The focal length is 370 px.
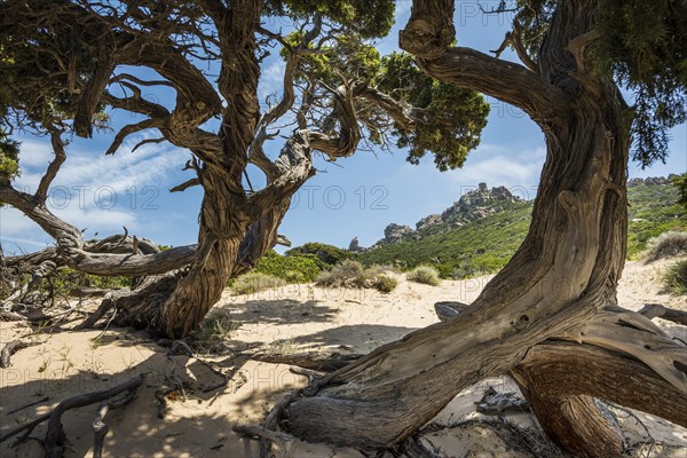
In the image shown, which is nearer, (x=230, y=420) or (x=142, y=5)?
(x=230, y=420)

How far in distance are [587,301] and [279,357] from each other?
304cm

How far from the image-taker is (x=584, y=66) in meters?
2.77

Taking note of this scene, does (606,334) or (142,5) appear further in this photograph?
(142,5)

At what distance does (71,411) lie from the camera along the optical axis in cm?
296

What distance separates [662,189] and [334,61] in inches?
1739

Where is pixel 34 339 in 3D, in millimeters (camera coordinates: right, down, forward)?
(-3672, 1315, 4461)

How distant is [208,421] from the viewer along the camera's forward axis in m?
3.04

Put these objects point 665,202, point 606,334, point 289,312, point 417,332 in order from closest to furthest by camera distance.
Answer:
1. point 606,334
2. point 417,332
3. point 289,312
4. point 665,202

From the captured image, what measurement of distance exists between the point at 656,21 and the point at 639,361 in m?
2.25

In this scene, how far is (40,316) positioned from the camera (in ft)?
18.2

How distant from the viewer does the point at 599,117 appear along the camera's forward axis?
2.95m

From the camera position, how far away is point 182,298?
194 inches

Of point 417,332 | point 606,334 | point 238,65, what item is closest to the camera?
point 606,334

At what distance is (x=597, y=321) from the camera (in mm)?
2809

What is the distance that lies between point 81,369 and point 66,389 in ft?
1.40

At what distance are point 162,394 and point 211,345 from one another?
1.81 metres

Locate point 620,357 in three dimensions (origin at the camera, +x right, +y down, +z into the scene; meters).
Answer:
(2.01, 0.93, 2.72)

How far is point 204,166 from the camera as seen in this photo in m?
4.48

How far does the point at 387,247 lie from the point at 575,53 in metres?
41.9

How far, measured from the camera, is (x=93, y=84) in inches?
123

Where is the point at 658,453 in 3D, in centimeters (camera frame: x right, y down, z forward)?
(295, 210, 351)

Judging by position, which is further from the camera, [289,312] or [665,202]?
[665,202]
